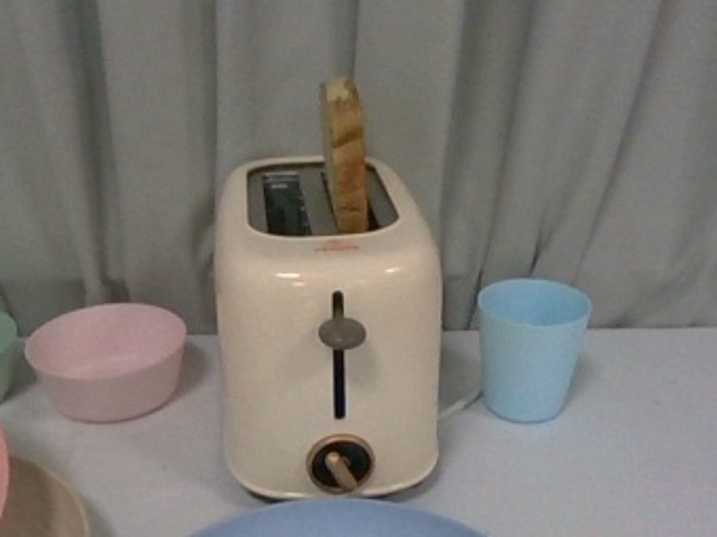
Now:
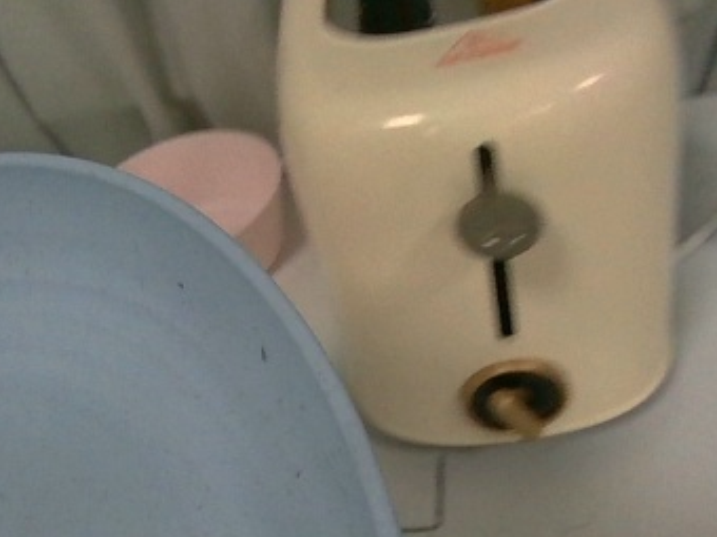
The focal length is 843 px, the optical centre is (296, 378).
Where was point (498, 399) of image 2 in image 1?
[330, 458]
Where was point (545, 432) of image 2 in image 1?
[357, 492]
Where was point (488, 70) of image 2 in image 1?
[341, 256]
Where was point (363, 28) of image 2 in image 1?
[269, 231]
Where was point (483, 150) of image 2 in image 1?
[336, 294]
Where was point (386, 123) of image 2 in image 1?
[280, 274]
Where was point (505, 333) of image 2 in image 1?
[338, 415]
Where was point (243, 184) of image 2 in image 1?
[151, 342]
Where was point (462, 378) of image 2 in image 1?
[309, 444]
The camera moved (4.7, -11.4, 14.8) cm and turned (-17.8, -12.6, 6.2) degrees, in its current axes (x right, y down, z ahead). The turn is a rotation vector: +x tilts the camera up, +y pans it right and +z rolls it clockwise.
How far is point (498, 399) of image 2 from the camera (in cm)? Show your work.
Match in image 1: (330, 458)
Lens distortion: small
With the camera's turn undone = (330, 458) rotated by (17.8, 12.6, -6.2) degrees = (519, 176)
Shift in y = 176 - 399 = -223 px
Pixels from centre = 176 - 378 = -202 px
Depth = (focal length · move down - pixels from centre · move ahead) / shift = (843 · (-11.4) - (-202) · 14.8) / (-223) = (-9610.2 - (-2989.6)) / (-223) = -6620.6 / (-223) = 29.7 cm
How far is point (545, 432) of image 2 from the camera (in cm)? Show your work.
Match in image 1: (357, 492)
Lens distortion: small
With the camera's turn undone = (357, 492) rotated by (17.8, 12.6, -6.2) degrees = (550, 208)
Shift in y = 208 - 432 = -224 px
Pixels from centre = 208 - 378 = -170 px
Depth = (focal length · move down - pixels from centre · move ahead) / shift = (843 · (-11.4) - (-170) · 14.8) / (-224) = (-9610.2 - (-2516)) / (-224) = -7094.2 / (-224) = 31.7 cm
